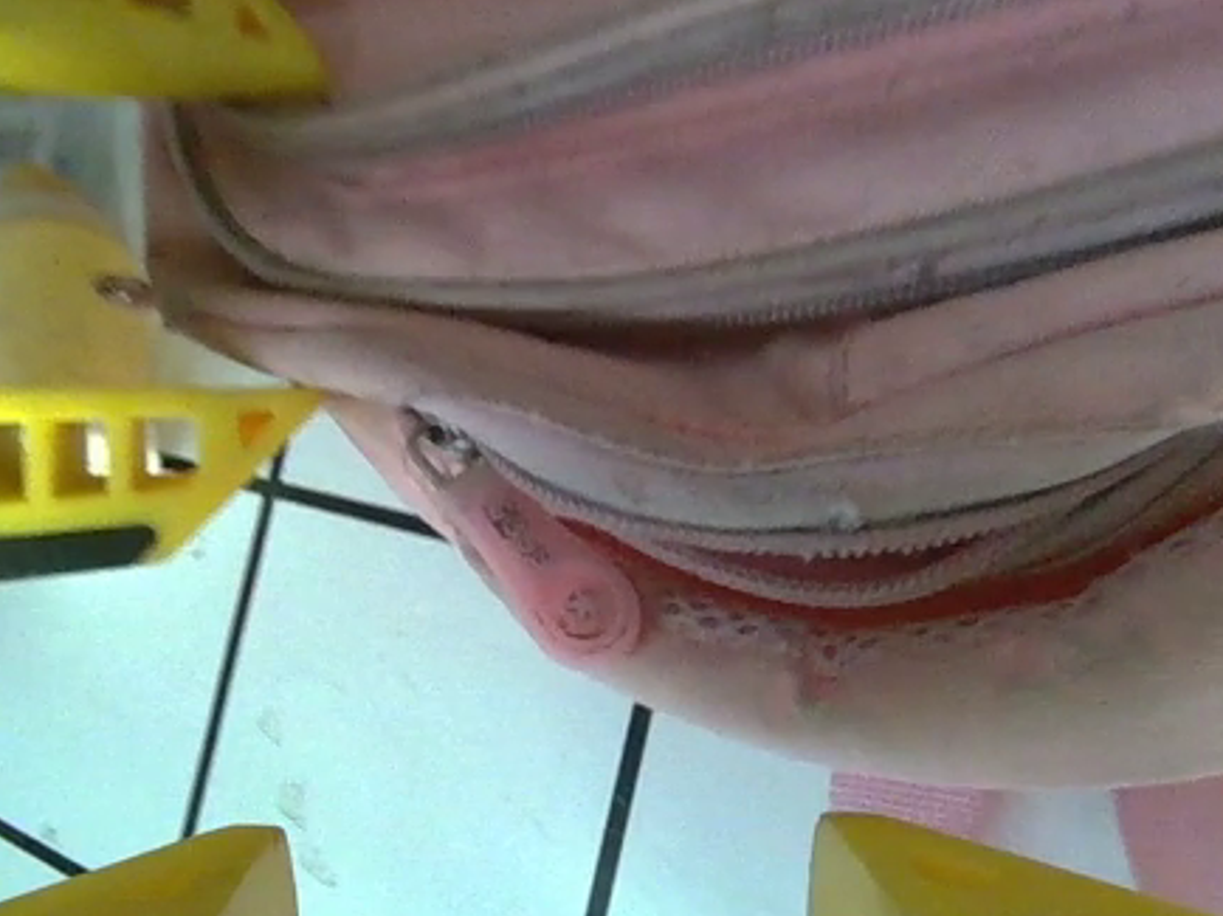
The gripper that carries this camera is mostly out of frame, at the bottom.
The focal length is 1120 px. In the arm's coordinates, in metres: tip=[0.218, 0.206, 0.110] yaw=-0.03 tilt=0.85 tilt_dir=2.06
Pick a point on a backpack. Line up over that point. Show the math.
Backpack: pixel (843, 224)
Going straight down, the gripper lands at: (858, 812)
Offset right in the picture: about 0.020 m
Offset up in the picture: about 0.073 m
Picture right, in the arm's axes = (cos(yaw), sin(yaw)) = (cos(-0.03), sin(-0.03)) = (1.000, -0.030)
Picture up, in the arm's axes = (-sin(yaw), cos(yaw)) = (0.030, 1.000)
Move = offset right * picture right + offset up * picture up = 0.020 * (1.000, -0.030) + 0.073 * (0.030, 1.000) = (0.022, 0.072) m
Goal = tip + move = (0.218, 0.206) + (0.022, 0.072) = (0.240, 0.278) m
Distance to move = sqrt(0.022^2 + 0.072^2) = 0.075 m
Lined up already (within 0.02 m)? 0.075 >= 0.02, so no
